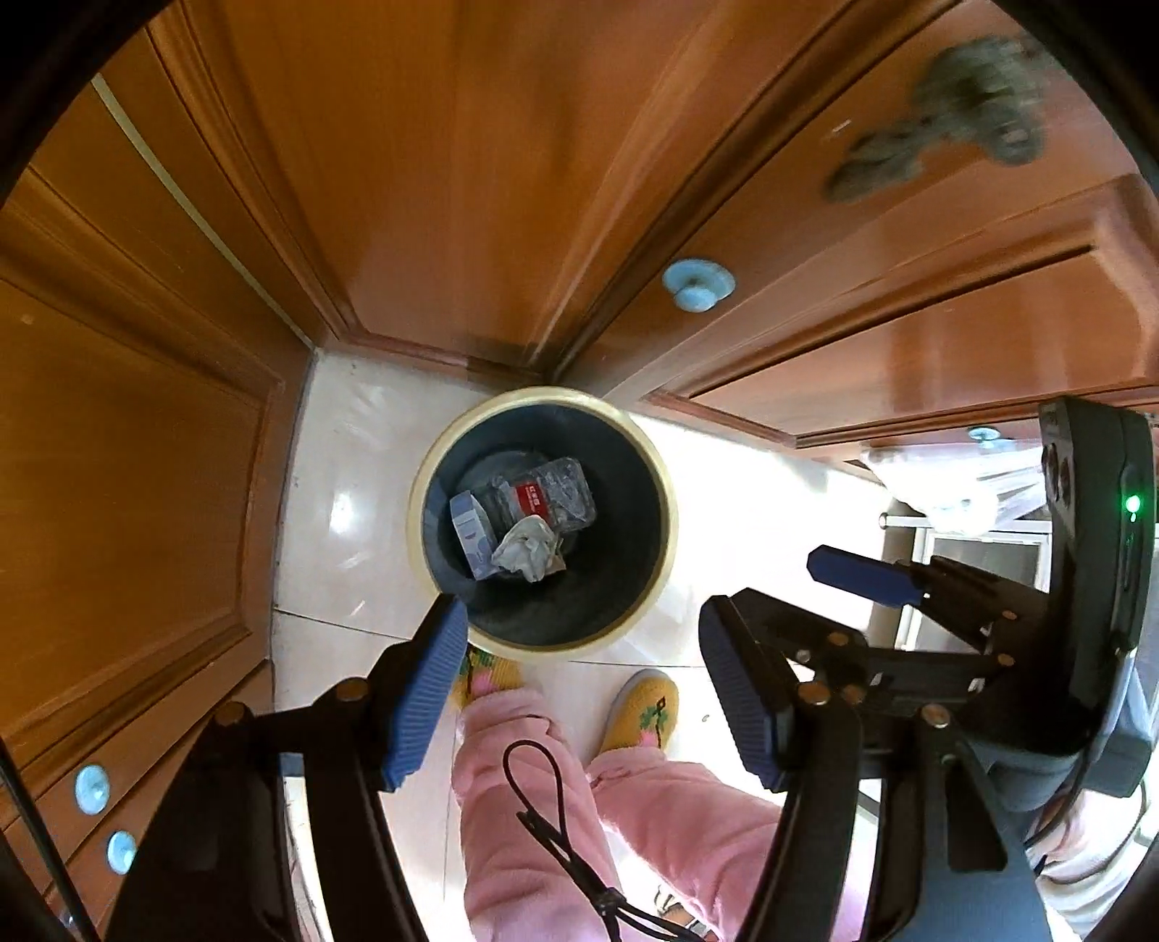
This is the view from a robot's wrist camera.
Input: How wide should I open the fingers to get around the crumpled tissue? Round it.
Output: 8 cm
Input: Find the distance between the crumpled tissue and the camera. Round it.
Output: 56 cm
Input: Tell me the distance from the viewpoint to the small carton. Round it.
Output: 55 cm
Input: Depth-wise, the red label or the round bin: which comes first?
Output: The round bin
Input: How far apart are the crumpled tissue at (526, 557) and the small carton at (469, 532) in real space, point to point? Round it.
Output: 8 cm
